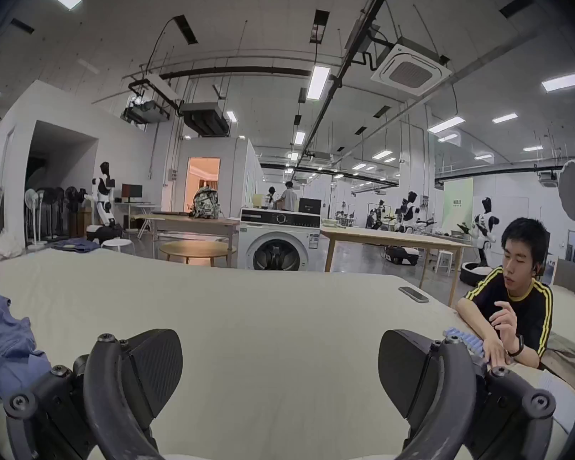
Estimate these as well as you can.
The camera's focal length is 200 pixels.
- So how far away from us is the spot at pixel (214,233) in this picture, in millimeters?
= 1553
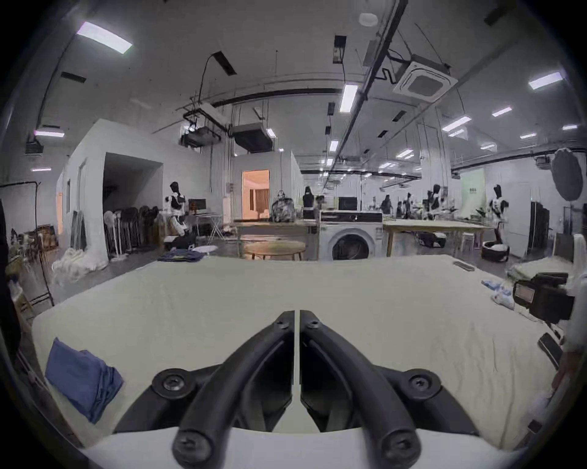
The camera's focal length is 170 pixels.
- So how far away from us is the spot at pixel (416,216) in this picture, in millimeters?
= 5610
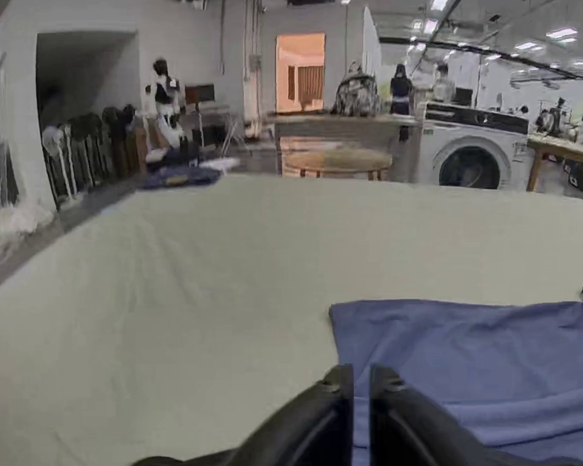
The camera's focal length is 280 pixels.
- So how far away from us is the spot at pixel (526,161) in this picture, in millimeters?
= 1110
